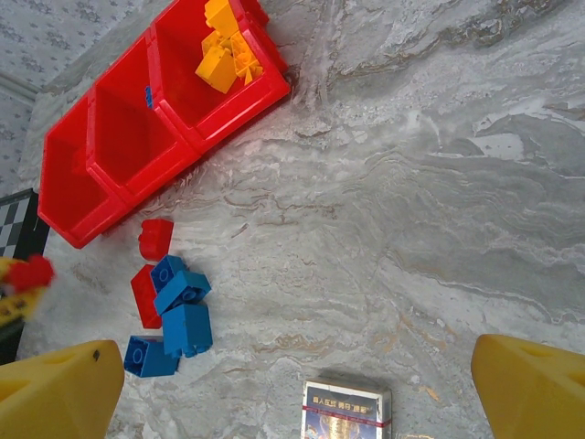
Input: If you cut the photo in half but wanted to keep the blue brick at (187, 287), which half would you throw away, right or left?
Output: Right.
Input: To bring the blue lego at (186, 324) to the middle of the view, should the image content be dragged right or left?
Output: Right.
